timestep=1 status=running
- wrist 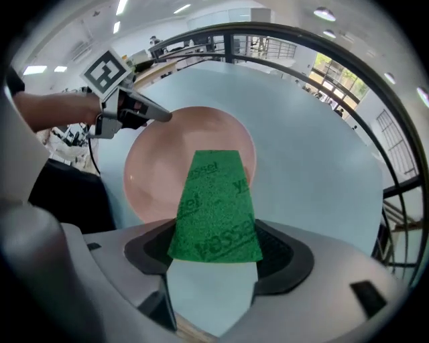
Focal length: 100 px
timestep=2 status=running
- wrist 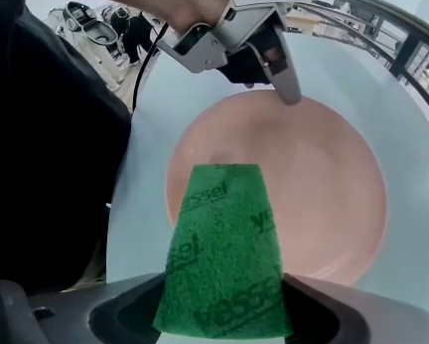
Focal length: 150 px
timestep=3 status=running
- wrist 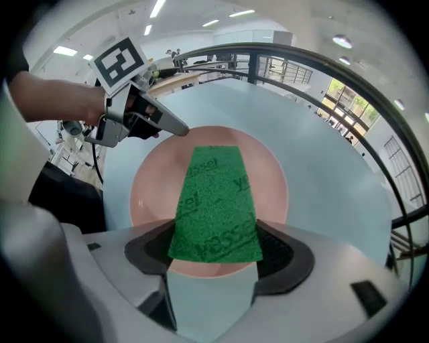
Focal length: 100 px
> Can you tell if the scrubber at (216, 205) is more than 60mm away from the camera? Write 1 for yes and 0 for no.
1
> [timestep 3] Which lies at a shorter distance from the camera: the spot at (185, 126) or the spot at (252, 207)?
the spot at (252, 207)
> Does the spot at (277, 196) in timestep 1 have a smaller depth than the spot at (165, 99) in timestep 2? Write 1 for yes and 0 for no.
1
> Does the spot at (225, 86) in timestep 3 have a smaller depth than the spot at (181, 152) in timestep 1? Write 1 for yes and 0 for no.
0
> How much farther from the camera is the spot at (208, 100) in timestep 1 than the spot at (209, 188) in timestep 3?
177mm
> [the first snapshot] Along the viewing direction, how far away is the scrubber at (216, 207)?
85mm
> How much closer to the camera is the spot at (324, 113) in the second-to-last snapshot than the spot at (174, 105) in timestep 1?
124mm
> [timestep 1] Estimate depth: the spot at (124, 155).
240mm
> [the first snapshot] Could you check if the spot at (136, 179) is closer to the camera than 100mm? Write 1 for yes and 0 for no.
0
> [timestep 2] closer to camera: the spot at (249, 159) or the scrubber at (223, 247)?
the scrubber at (223, 247)
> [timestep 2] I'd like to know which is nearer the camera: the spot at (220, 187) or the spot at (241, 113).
the spot at (220, 187)
